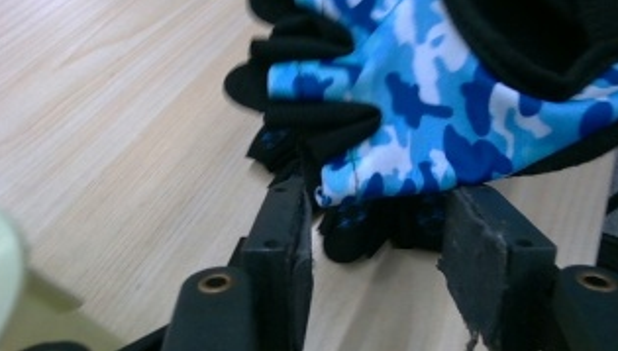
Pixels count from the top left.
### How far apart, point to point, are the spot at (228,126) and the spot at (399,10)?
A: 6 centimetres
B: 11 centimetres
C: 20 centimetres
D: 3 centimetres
B

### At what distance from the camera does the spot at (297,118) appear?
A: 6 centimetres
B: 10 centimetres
B

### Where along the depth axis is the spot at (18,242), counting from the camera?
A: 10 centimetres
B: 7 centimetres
B

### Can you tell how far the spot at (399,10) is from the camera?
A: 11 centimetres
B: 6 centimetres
A

